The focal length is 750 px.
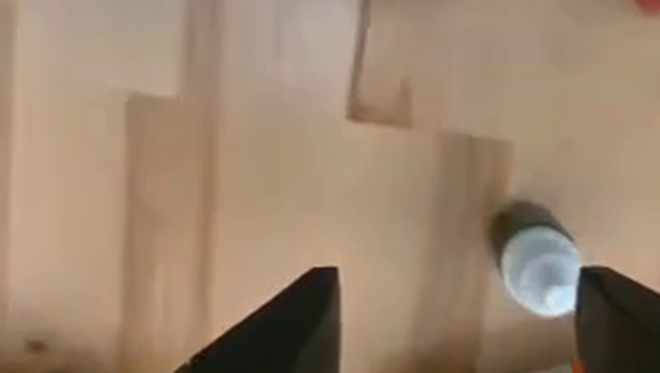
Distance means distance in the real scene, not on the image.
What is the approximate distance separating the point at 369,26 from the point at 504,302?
0.08 metres

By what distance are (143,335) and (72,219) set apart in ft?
0.12

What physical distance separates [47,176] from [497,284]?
12.3 centimetres

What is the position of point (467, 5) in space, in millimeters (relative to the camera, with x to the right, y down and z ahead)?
(35, -45, 185)

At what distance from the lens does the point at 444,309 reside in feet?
0.66

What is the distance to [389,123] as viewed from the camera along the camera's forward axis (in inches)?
7.59

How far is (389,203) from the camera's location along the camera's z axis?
0.645 feet

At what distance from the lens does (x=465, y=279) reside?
198mm

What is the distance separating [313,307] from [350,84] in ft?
0.36

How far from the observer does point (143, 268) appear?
20.8cm

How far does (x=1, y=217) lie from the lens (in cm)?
21.0

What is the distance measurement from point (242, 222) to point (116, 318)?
4.5cm

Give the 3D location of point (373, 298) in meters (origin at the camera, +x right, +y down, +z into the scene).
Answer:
(0.012, 0.030, 0.202)

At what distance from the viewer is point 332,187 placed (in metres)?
0.20

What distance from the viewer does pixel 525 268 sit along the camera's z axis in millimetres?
157

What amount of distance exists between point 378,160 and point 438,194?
18mm

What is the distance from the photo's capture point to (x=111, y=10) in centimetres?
19.6

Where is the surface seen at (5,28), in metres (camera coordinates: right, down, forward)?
(-0.082, -0.040, 0.200)
